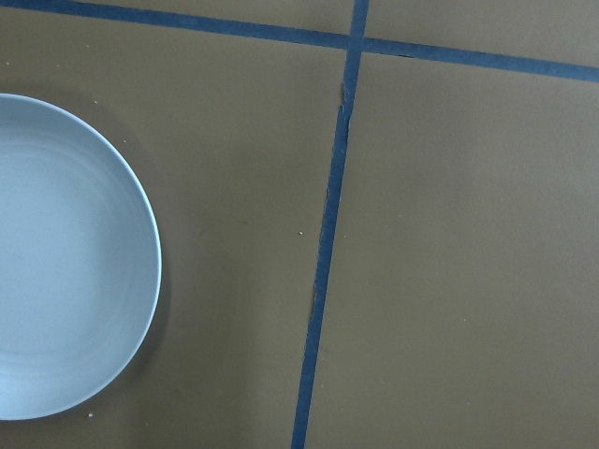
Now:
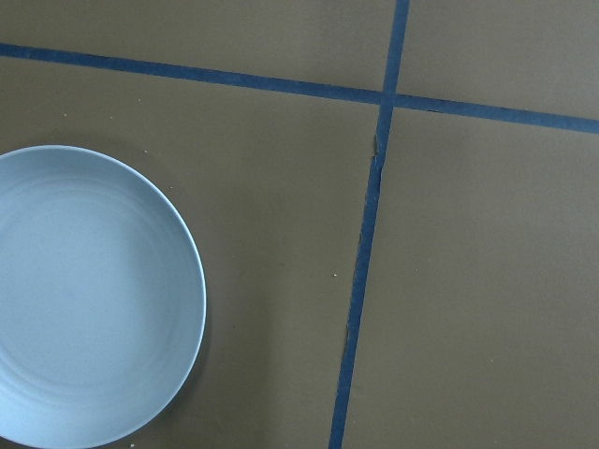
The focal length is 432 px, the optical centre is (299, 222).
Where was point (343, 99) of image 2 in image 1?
[307, 44]
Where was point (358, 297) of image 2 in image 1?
[326, 256]
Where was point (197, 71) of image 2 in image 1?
[149, 14]
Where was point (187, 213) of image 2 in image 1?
[142, 169]
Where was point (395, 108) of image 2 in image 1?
[363, 54]
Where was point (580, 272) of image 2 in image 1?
[558, 227]
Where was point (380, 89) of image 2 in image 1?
[347, 32]
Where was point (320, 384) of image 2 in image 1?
[287, 348]
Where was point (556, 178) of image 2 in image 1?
[533, 127]
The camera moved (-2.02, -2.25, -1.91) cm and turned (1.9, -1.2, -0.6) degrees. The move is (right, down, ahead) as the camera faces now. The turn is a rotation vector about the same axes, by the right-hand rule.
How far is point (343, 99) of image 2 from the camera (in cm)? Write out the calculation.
In image 1: (307, 44)
Lens distortion: small
Without the rotation = (307, 44) rotated by (-1.9, 1.2, 0.6) degrees = (318, 61)
Shift in y = 61 - 99 = -38 px
Pixels from centre = 61 - 222 = -161 px
Depth = (focal length * move down - pixels from centre * move ahead) / shift = (432 * (-2.25) - (-161) * (-1.91)) / (-38) = (-972 - 307.51) / (-38) = -1279.51 / (-38) = 33.7 cm
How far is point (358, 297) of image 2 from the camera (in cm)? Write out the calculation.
In image 1: (326, 256)
Lens distortion: small
Without the rotation = (326, 256) rotated by (-1.9, 1.2, 0.6) degrees = (335, 271)
Shift in y = 271 - 297 = -26 px
Pixels from centre = 271 - 222 = 49 px
Depth = (focal length * move down - pixels from centre * move ahead) / shift = (432 * (-2.25) - 49 * (-1.91)) / (-26) = (-972 - (-93.59)) / (-26) = -878.41 / (-26) = 33.8 cm
